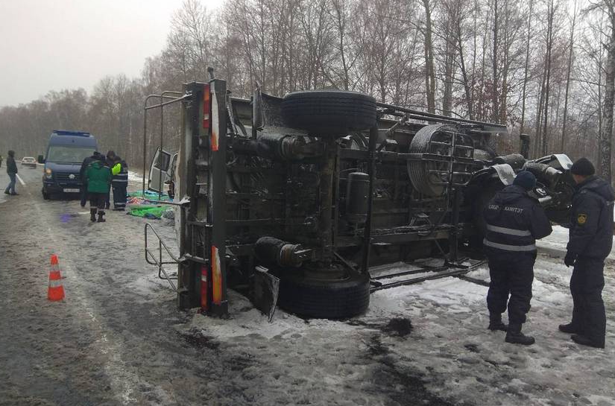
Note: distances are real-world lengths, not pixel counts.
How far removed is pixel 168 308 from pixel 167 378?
164 centimetres

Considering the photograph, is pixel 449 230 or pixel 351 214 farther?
pixel 449 230

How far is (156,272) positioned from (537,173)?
5795 mm

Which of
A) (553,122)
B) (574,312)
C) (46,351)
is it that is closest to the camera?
(46,351)

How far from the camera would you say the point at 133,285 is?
5.87 metres

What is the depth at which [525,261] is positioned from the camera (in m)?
4.30

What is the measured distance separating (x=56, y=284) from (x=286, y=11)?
21805 mm

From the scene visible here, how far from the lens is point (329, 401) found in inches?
124

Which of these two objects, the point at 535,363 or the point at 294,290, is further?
the point at 294,290

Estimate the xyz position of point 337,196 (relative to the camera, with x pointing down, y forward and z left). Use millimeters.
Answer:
(-75, 5032, -333)

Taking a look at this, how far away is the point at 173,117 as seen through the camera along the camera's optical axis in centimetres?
3224

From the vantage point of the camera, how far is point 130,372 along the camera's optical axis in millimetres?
3484

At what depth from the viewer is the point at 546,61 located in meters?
19.7

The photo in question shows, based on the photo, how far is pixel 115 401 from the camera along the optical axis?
3.07 meters

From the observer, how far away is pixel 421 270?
6750mm

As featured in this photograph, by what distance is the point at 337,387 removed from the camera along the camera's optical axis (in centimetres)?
335

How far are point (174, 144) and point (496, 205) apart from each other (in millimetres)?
26045

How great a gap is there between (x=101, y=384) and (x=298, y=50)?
22397 mm

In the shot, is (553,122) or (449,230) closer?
(449,230)

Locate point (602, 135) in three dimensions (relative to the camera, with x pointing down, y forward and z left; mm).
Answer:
(-2154, 14489, -9475)

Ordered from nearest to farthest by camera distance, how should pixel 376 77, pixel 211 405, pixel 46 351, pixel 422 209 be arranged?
pixel 211 405 < pixel 46 351 < pixel 422 209 < pixel 376 77

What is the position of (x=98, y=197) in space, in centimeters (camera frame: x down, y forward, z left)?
(-13, 1133, 526)

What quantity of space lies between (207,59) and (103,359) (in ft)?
102
